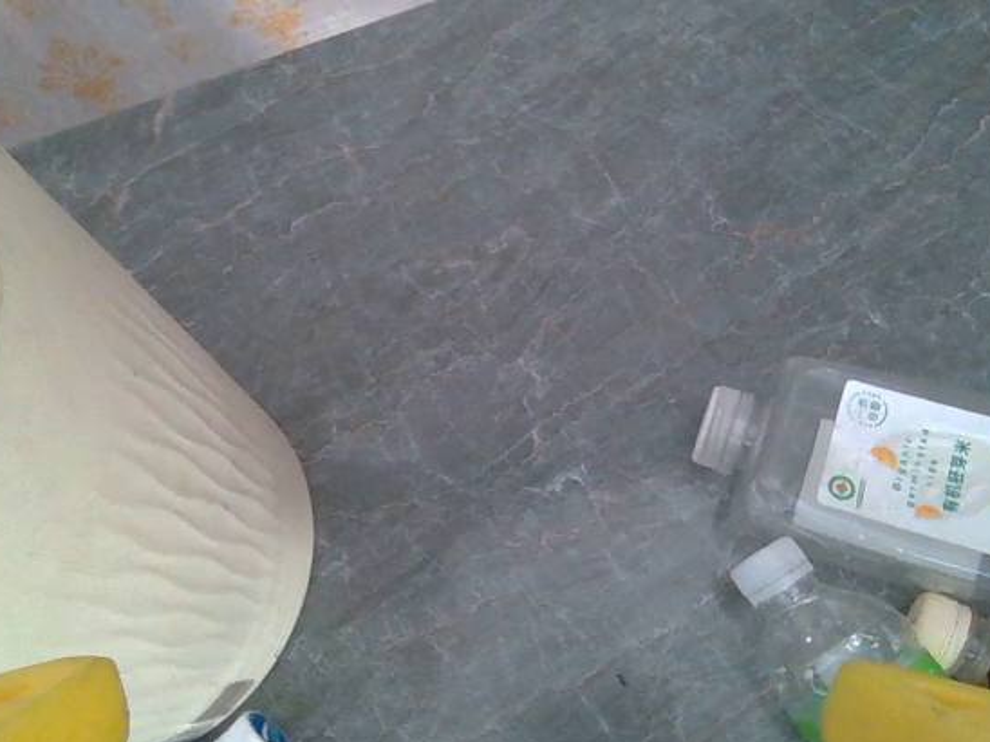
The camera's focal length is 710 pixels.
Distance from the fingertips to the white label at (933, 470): 284 mm.
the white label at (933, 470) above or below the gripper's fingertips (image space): Above.
